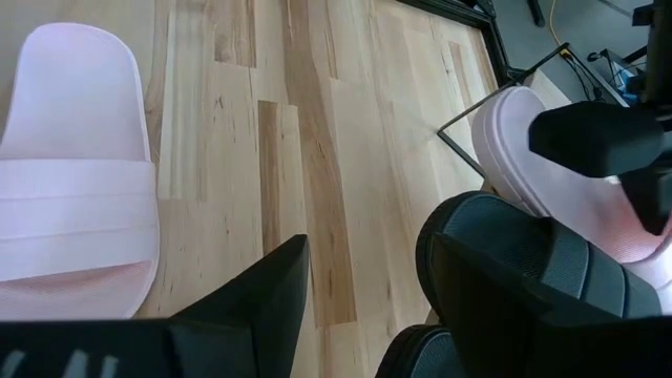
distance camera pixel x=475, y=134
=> From the viewpoint of this photo, pixel x=475, y=134 is 23.9 cm away.
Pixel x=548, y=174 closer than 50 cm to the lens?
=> yes
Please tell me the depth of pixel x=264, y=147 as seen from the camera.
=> Pixel x=264, y=147 is at a depth of 34.2 cm.
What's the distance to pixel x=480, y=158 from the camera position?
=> The z-distance from the camera to pixel x=480, y=158 is 23.8 cm.
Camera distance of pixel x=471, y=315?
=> Pixel x=471, y=315 sits 7.9 cm from the camera.
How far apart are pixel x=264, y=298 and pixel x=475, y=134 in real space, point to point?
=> The direct distance between pixel x=264, y=298 and pixel x=475, y=134 works out to 21.3 cm.
